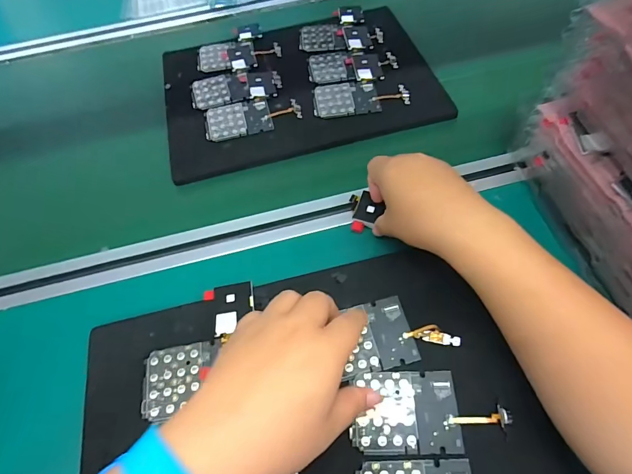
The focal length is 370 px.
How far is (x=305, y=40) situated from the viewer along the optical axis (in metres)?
0.542

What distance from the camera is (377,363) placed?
30.2 cm

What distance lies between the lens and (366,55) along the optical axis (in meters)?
0.508

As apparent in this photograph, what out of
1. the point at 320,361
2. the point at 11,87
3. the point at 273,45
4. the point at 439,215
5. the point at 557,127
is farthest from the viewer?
the point at 11,87

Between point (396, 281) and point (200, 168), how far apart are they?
0.255 metres

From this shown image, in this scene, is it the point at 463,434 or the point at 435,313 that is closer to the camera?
the point at 463,434

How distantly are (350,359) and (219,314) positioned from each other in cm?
12.0

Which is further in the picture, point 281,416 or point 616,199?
point 616,199

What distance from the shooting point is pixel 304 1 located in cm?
63.9

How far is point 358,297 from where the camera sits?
0.336m

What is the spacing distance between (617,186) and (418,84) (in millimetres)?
262

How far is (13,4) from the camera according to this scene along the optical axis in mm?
958

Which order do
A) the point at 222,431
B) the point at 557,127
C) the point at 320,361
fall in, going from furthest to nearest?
1. the point at 557,127
2. the point at 320,361
3. the point at 222,431

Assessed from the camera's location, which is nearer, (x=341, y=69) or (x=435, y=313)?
(x=435, y=313)

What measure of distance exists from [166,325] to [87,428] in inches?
3.72

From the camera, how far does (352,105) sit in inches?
18.20

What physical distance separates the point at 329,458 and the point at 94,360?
0.215 meters

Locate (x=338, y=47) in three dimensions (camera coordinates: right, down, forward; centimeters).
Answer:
(3.2, -26.6, 52.7)

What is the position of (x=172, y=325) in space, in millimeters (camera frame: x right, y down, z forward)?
(-128, 79, 334)

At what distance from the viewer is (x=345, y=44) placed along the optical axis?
20.69 inches

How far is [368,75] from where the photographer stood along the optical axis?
488mm

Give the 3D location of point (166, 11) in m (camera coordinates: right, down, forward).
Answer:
(-0.260, -0.391, 0.650)

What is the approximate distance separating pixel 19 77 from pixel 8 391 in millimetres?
546
